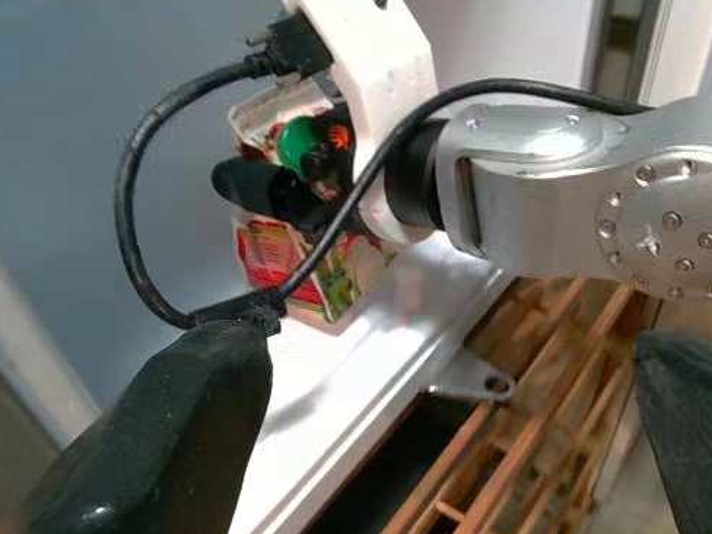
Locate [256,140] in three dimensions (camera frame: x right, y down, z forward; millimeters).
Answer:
(-47, -60, 290)

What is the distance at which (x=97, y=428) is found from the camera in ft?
0.221

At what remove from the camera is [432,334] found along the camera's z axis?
0.340 metres

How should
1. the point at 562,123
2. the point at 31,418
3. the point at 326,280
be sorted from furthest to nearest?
1. the point at 326,280
2. the point at 562,123
3. the point at 31,418

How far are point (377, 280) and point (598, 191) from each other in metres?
0.209

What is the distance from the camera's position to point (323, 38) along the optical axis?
21.0cm

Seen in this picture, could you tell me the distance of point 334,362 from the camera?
0.327m

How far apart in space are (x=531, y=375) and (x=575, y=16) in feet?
0.754

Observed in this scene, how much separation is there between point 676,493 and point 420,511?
24.5 cm

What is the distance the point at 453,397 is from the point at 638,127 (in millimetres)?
207

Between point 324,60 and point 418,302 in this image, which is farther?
point 418,302

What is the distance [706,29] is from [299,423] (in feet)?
1.006

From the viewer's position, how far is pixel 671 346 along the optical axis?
0.287 ft

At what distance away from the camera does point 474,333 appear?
1.239 ft

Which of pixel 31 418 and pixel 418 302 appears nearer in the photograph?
pixel 31 418

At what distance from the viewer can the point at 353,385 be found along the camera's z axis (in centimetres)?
31.3

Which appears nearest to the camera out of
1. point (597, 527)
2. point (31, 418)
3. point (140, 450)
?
point (140, 450)

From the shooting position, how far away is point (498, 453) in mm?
331

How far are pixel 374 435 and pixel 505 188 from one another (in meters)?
0.161

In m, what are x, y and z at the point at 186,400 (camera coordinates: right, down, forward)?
(-0.020, 0.016, 0.070)

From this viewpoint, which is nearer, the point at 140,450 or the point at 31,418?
the point at 140,450

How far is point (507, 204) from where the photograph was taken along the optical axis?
0.200m

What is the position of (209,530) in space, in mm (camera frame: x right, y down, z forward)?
(-18, 33, 74)
